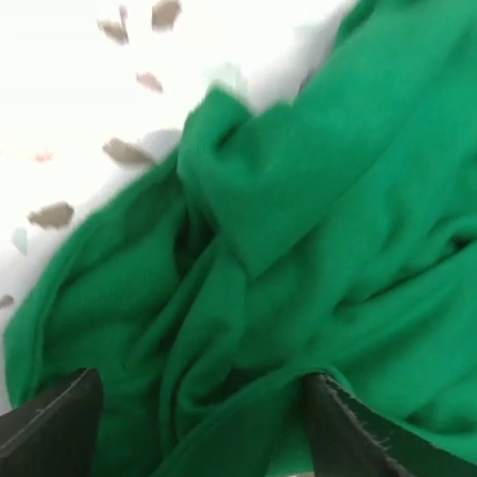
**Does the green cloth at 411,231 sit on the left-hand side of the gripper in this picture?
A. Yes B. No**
B

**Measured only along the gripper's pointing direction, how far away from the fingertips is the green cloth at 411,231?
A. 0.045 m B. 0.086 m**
A

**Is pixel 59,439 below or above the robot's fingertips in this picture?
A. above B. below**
B

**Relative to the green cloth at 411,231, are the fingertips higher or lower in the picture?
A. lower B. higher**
A

